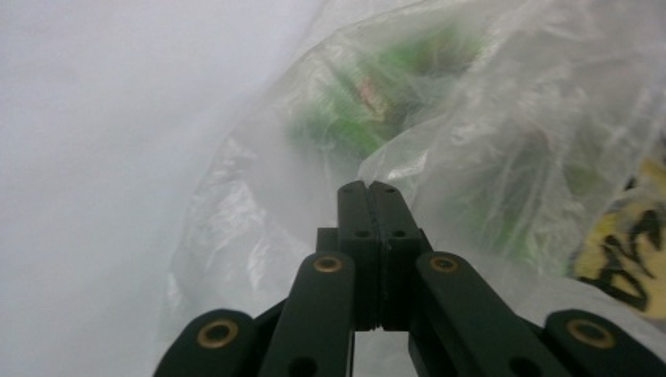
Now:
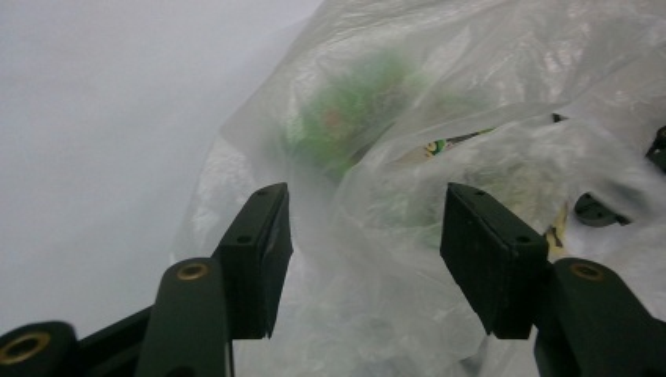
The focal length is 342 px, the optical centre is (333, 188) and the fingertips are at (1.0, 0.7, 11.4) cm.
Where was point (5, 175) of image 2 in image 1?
out of view
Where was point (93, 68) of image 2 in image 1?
[79, 47]
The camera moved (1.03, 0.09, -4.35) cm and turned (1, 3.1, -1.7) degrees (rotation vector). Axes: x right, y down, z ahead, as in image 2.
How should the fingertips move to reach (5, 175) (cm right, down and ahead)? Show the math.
Same point in image 1: out of view, so can't triangulate
Estimated depth ≈ 18.5 cm
Right of the camera ≈ -17.9 cm
Down from the camera ≈ -0.7 cm
From the fingertips = (right, down, depth) - fingertips = (-17.9, -0.7, 18.5) - (1.0, 0.7, 11.4) = (-18.9, -1.4, 7.1) cm
Between the fingers? no
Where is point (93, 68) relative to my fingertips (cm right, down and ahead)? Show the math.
Same point in image 1: (79, 47)
Lens distortion: small
Corrected for the turn = (79, 47) rotated by (-1, -3.1, 1.7) degrees = (56, 40)
Shift in x = 56 - 93 = -37 px
Pixels from centre = 56 - 333 = -277 px
Depth = (focal length × move right - pixels from centre × move ahead) / shift = (342 × 1.03 - (-277) × (-4.35)) / (-37) = (352.26 - 1204.95) / (-37) = -852.69 / (-37) = 23.0 cm
Right of the camera ≈ -16.3 cm
Down from the camera ≈ -8.2 cm
From the fingertips = (right, down, depth) - fingertips = (-16.3, -8.2, 23.0) - (1.0, 0.7, 11.4) = (-17.3, -8.9, 11.6) cm
Between the fingers? no
